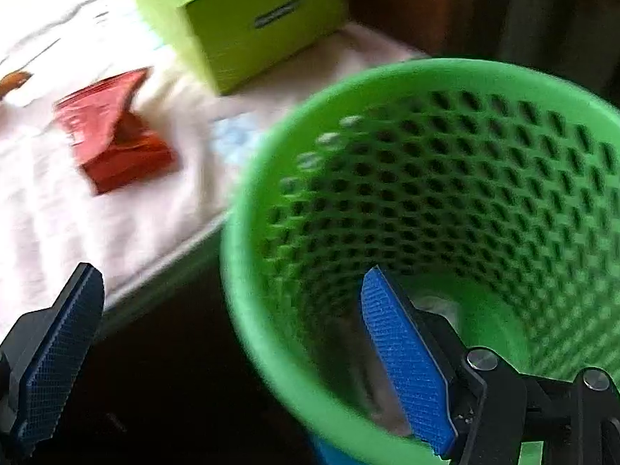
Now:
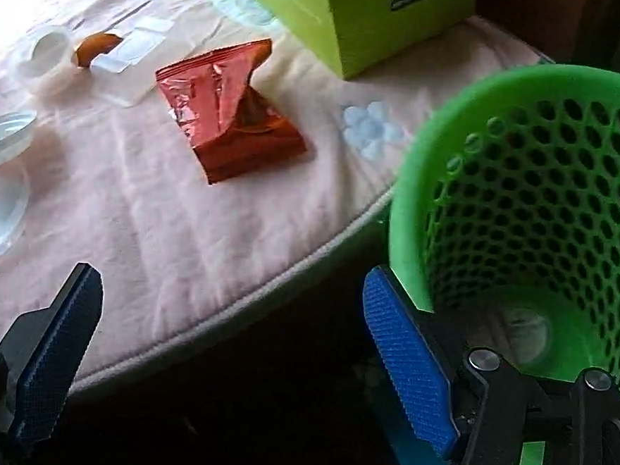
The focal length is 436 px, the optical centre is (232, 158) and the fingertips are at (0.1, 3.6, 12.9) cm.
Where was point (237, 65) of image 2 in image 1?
[118, 92]
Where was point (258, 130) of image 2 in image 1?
[130, 146]
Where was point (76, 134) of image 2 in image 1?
out of view
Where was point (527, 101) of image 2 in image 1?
[388, 98]
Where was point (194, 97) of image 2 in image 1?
[85, 122]
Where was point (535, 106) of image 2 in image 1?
[398, 101]
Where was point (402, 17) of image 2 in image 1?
[271, 32]
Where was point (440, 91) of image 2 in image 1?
[306, 96]
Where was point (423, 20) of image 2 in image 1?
[295, 32]
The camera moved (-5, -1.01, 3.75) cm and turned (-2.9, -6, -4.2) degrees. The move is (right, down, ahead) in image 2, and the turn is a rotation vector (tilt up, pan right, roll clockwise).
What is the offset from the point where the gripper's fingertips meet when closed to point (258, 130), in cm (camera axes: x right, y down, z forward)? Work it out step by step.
Same point in image 1: (130, 146)
Lens distortion: small
With the camera's turn undone = (130, 146) rotated by (2.9, 6, 4.2) degrees = (179, 119)
Parallax in x = 179 - 258 = -79 px
Pixels from centre = 179 - 232 = -53 px
Depth = (focal length * move right - pixels from centre * move ahead) / parallax = (436 * (-5) - (-53) * 3.75) / (-79) = (-2180 - (-198.75)) / (-79) = -1981.25 / (-79) = 25.1 cm
Right of the camera = (x - centre x) * depth / focal length = (258 - 232) * 25.1 / 436 = 1.5 cm
Down from the camera = (y - centre y) * depth / focal length = (130 - 158) * 25.1 / 436 = -1.6 cm
From the fingertips = (right, down, depth) - fingertips = (1.5, -1.6, 25.1) - (0.1, 3.6, 12.9) = (1.4, -5.2, 12.2) cm
Between the fingers? no
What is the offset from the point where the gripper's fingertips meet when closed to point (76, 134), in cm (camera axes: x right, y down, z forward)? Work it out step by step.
Same point in image 1: out of view, so can't triangulate
Estimated depth ≈ 32.1 cm
Right of the camera ≈ -12.1 cm
Down from the camera ≈ -1.8 cm
From the fingertips = (right, down, depth) - fingertips = (-12.1, -1.8, 32.1) - (0.1, 3.6, 12.9) = (-12.2, -5.4, 19.2) cm
Between the fingers? no
